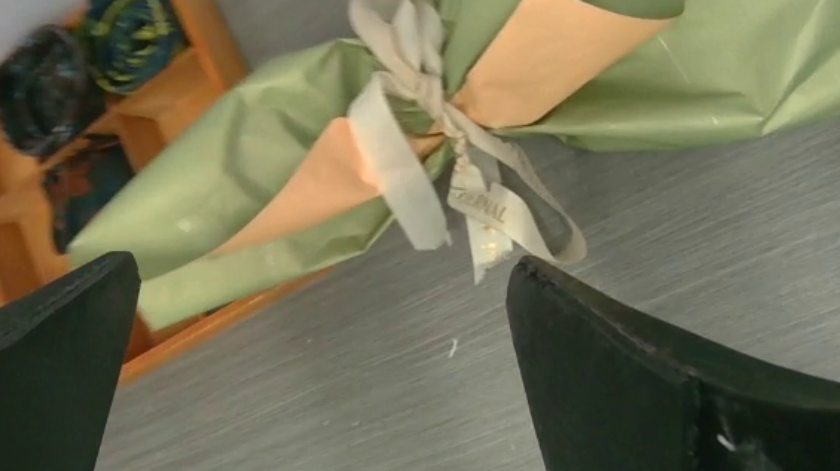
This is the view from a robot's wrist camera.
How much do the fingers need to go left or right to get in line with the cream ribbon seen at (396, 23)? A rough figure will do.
Right: 4cm
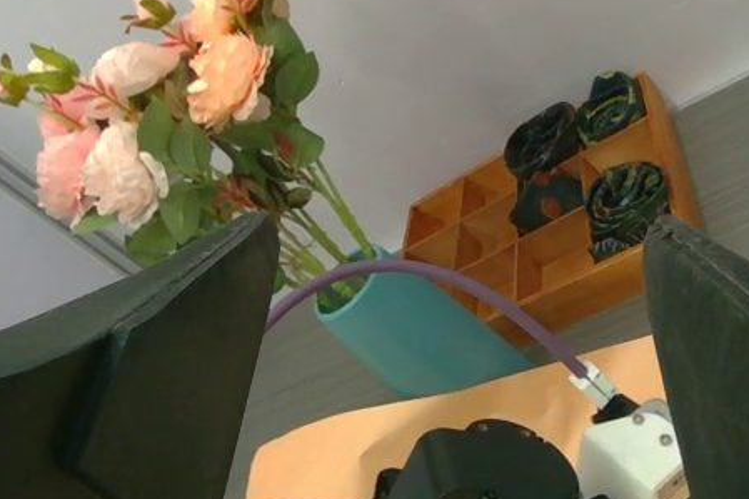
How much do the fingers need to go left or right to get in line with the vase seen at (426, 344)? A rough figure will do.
Left: 3cm
